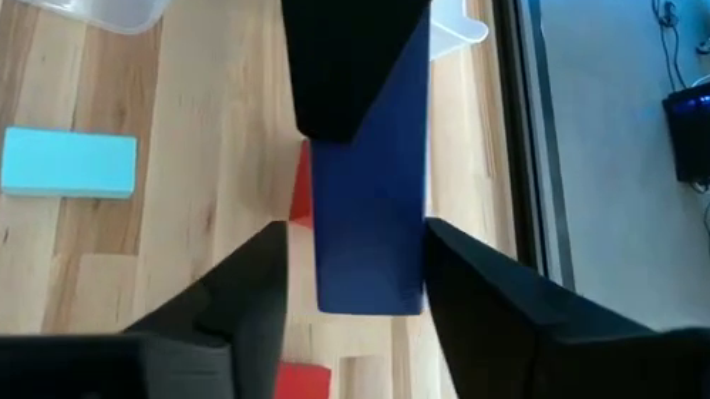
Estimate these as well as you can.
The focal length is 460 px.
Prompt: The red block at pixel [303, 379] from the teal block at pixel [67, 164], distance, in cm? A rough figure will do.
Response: 18 cm

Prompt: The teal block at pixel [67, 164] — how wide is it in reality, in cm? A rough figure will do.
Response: 3 cm

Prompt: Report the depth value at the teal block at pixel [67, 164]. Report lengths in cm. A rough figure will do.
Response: 23 cm

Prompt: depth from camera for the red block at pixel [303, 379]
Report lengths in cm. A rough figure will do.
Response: 28 cm

